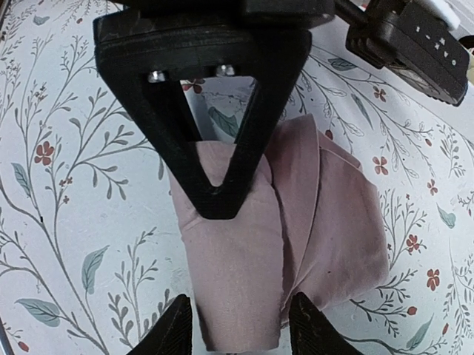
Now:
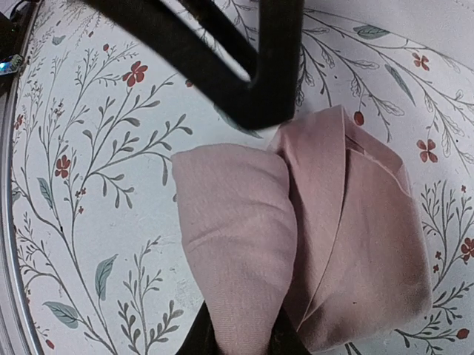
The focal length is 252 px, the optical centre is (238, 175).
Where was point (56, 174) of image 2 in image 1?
[36, 161]
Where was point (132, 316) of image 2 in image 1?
[125, 307]
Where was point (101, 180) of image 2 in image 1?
[90, 171]
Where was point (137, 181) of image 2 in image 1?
[131, 174]
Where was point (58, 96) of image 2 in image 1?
[39, 79]
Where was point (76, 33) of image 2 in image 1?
[62, 17]
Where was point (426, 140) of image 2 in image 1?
[379, 157]
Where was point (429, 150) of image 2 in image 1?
[382, 165]
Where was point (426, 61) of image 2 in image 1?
[383, 94]
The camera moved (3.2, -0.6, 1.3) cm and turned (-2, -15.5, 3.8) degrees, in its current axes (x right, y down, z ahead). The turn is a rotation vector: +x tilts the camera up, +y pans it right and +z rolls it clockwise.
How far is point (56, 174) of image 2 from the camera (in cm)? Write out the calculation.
Match in image 1: (36, 161)
Lens distortion: too large to triangulate
Depth ≈ 13.7 cm
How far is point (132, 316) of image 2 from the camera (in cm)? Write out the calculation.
Match in image 1: (125, 307)
Lens distortion: too large to triangulate
Depth ≈ 10.8 cm
